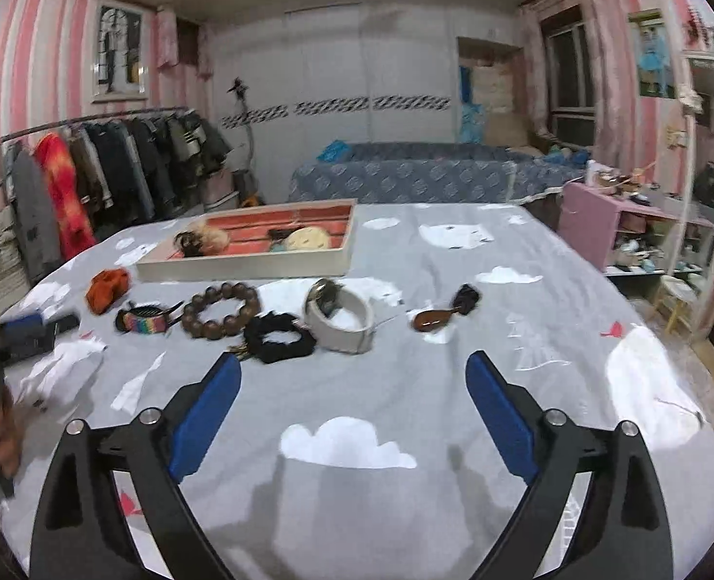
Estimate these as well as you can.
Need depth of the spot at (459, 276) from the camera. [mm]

The spot at (459, 276) sits about 328 mm away.

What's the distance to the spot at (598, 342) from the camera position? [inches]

I'd estimate 7.8 in.

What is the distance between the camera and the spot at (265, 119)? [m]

Maybe 3.110 m.

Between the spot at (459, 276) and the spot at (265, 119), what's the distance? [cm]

367.4 cm or so.

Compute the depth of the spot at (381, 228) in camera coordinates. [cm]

Its depth is about 48.1 cm.

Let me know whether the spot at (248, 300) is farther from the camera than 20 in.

no

